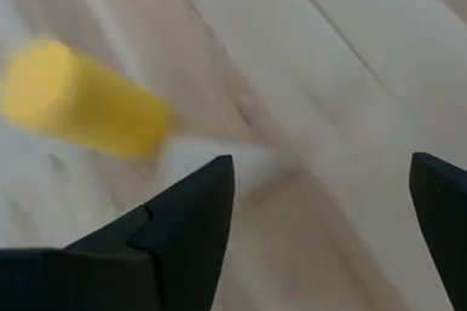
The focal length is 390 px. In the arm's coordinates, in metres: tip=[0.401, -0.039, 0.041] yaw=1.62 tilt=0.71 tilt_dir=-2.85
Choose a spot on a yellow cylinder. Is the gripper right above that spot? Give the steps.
Yellow cylinder: pixel (67, 98)
Spot straight below the gripper: (337, 192)
Offset right in the picture ≈ -0.074 m
Offset up in the picture ≈ 0.023 m
Picture right, in the arm's axes = (cos(yaw), sin(yaw)) = (cos(1.62), sin(1.62)) = (-0.049, 0.999)
Picture up, in the arm's axes = (-sin(yaw), cos(yaw)) = (-0.999, -0.049)
Move = offset right * picture right + offset up * picture up = -0.074 * (-0.049, 0.999) + 0.023 * (-0.999, -0.049) = (-0.019, -0.075) m
Goal = tip + move = (0.401, -0.039) + (-0.019, -0.075) = (0.382, -0.114) m
Distance to move = sqrt((-0.019)^2 + (-0.075)^2) = 0.077 m
Lined up (within 0.02 m)? 0.077 >= 0.02, so no
